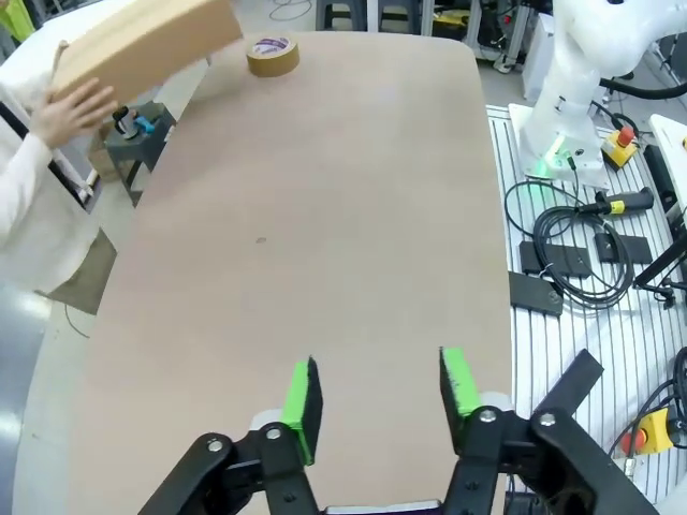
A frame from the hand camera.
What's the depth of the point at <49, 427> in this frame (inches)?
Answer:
46.8
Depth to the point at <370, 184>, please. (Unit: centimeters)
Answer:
58.8
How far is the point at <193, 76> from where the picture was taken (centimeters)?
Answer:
209.1
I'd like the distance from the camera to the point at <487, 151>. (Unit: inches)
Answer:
24.3
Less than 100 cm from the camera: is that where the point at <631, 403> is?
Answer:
yes
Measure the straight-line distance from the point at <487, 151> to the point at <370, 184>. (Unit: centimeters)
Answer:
21.9
